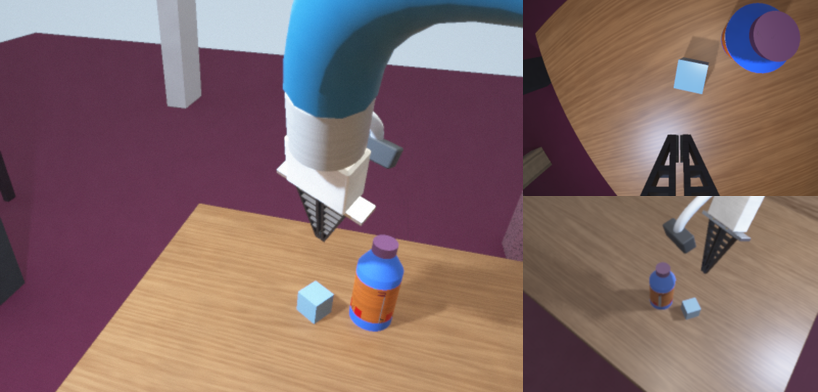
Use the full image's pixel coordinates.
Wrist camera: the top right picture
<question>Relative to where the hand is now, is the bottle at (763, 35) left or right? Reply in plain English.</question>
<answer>To line up with the bottle at (763, 35), the gripper must shift right.</answer>
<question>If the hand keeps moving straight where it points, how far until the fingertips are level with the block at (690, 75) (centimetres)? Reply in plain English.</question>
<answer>Ignoring sideways offset, the block at (690, 75) is ahead of the fingertips along the gripper's pointing direction by 10.4 centimetres.</answer>
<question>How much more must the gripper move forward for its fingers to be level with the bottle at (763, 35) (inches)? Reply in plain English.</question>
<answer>Depth-wise, along the approach, the bottle at (763, 35) lies in front of the fingers by 1.1 inches.</answer>
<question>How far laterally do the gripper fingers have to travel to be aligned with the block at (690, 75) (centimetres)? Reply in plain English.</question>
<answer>In the left-right direction, the block at (690, 75) is displaced from the claw by 1.2 centimetres to the right.</answer>
